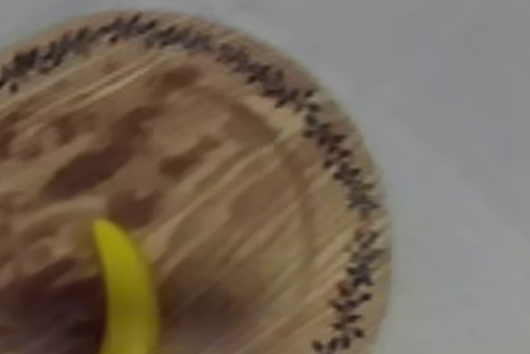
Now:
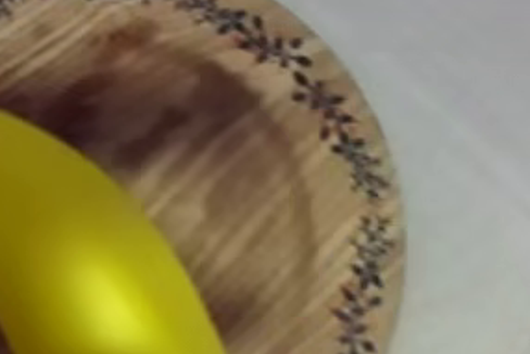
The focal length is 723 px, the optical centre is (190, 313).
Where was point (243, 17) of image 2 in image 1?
[268, 71]
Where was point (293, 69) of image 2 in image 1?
[305, 113]
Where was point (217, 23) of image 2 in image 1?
[247, 74]
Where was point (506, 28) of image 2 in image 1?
[484, 97]
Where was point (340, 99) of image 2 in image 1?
[341, 137]
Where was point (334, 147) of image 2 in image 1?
[335, 174]
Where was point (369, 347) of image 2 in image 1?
[360, 334]
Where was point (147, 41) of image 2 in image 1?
[192, 84]
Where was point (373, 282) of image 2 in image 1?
[364, 281]
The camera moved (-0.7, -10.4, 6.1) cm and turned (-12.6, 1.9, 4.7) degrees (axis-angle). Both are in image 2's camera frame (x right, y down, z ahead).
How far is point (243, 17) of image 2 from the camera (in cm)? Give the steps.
In image 1: (268, 71)
Lens distortion: too large to triangulate
Estimated depth ~ 34.0 cm
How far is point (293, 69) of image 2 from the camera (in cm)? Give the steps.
In image 1: (305, 113)
Lens distortion: too large to triangulate
Estimated depth ~ 34.4 cm
